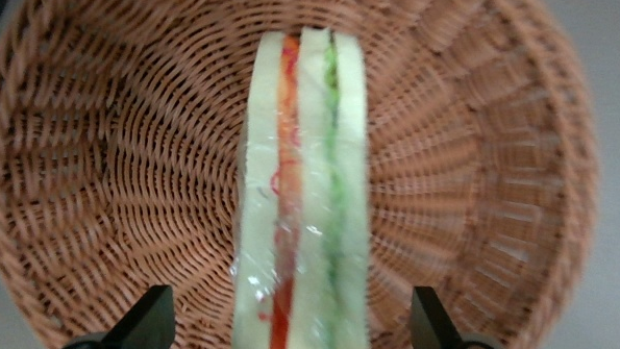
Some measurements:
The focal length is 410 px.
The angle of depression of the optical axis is 74 degrees.
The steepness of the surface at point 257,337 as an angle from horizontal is 20 degrees.
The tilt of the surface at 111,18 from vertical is 30 degrees.
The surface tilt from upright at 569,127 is 87 degrees.
